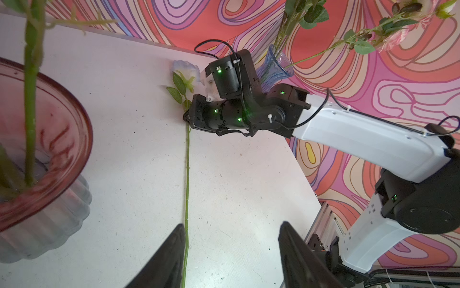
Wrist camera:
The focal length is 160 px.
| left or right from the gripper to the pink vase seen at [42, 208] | Left. |
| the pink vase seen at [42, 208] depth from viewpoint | 8.3 cm. |
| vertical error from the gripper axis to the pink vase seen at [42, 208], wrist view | Up: 2.1 cm. |
